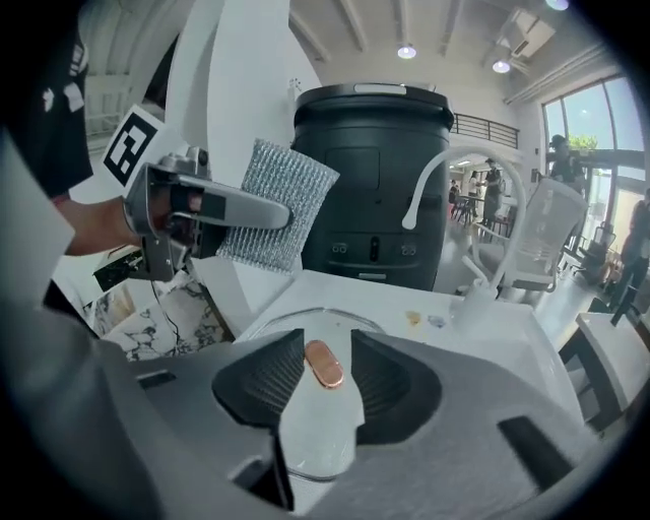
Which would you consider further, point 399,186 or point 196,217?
point 399,186

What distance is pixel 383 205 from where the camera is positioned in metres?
0.43

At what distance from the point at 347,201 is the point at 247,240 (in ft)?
1.19

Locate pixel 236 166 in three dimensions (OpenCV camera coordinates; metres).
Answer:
(-0.177, -0.169, 0.238)

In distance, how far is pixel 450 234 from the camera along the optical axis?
2.57 meters

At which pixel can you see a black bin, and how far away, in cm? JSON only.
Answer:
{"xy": [371, 174], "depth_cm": 39.9}

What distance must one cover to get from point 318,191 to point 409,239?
16.48 inches

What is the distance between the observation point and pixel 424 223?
0.44 metres

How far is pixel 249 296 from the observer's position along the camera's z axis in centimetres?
32.0

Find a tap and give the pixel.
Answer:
(470, 152)

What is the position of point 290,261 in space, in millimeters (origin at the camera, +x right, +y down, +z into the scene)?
(-42, 7, 161)

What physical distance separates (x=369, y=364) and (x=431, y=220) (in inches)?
19.46

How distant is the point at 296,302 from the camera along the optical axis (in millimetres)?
362

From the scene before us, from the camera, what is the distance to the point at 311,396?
20.4cm

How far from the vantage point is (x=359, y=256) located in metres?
0.51

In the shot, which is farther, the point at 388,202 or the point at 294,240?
the point at 388,202

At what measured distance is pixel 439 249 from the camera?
485mm

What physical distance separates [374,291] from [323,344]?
0.21 m

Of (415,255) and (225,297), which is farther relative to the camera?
(415,255)
